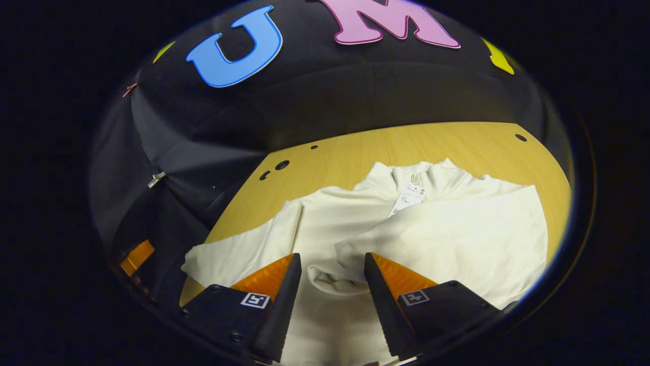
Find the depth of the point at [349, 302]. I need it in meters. 0.151 meters
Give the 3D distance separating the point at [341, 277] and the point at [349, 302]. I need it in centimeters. 4.1 centimeters
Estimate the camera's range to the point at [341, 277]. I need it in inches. 7.1 inches
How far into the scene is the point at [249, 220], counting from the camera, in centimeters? 35.8 centimeters
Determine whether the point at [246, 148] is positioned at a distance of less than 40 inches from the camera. Yes
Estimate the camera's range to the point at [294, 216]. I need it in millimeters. 293 millimeters
